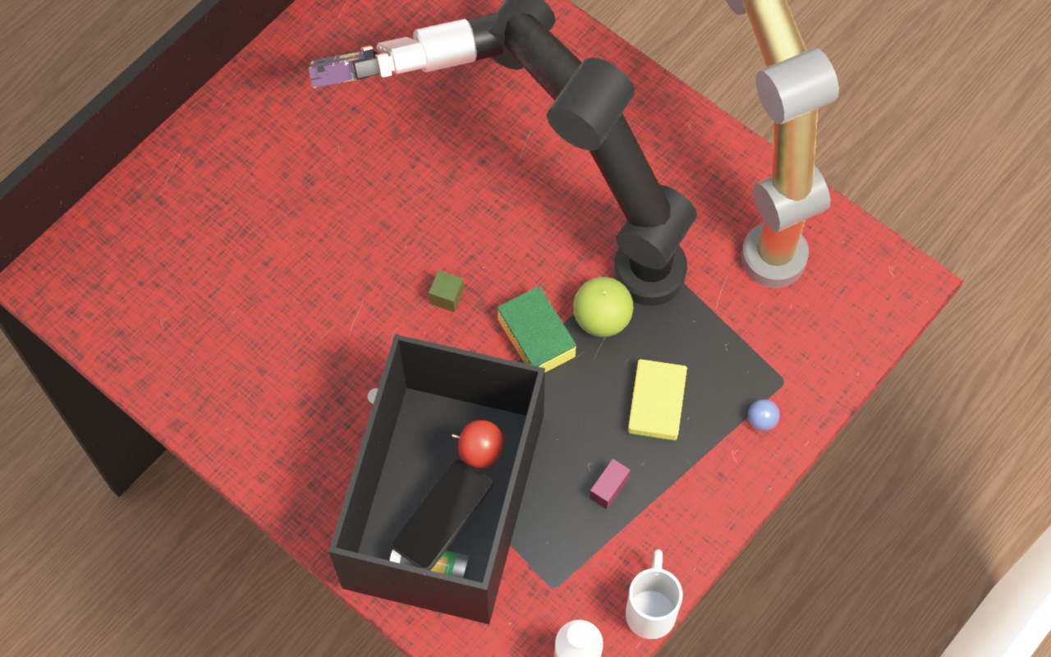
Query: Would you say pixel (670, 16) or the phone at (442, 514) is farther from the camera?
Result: It would be pixel (670, 16).
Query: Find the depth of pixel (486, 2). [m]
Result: Maybe 2.65 metres.
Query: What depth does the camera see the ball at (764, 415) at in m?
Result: Looks like 2.34 metres.
